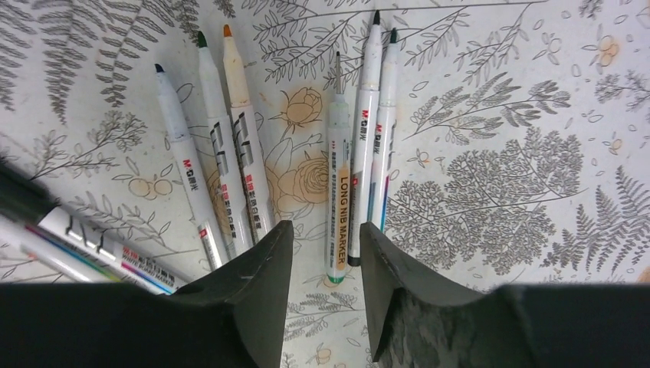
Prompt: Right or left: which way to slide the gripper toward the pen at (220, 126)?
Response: Left.

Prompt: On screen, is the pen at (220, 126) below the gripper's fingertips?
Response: No.

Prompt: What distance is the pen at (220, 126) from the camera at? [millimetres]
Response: About 150 mm.

